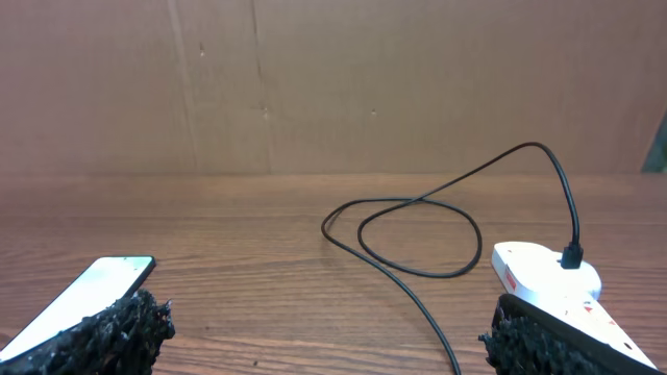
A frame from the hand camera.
From where the picture was taken, the phone at column 93, row 290 is about 0.363 m away.
Taken left-right from the claw, the phone at column 93, row 290 is located 0.259 m to the left.
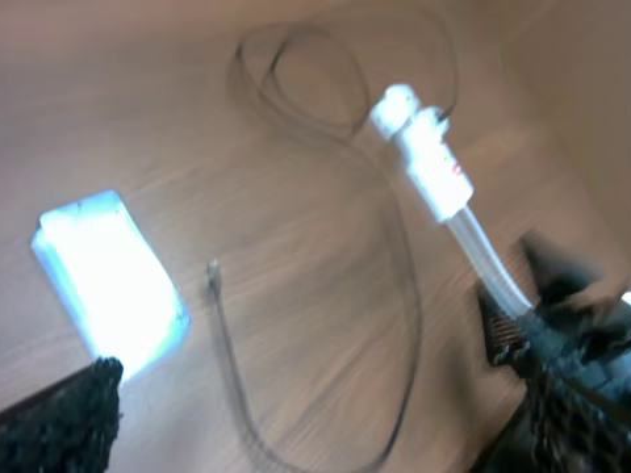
From where the picture was taken, the bright phone at column 111, row 279 is about 0.397 m away.
Taken left-right from the claw, the bright phone at column 111, row 279 is located 0.205 m to the left.
